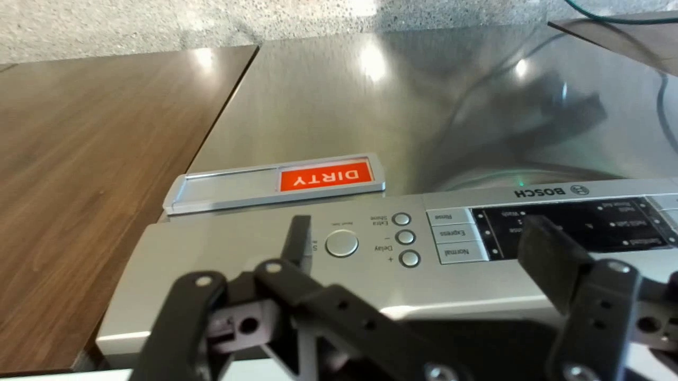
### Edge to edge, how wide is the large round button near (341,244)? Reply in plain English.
Approximately 2.1 cm.

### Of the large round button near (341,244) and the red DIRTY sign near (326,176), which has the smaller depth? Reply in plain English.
The large round button, it seems.

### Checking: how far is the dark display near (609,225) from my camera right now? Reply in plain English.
Its depth is about 24.7 cm.

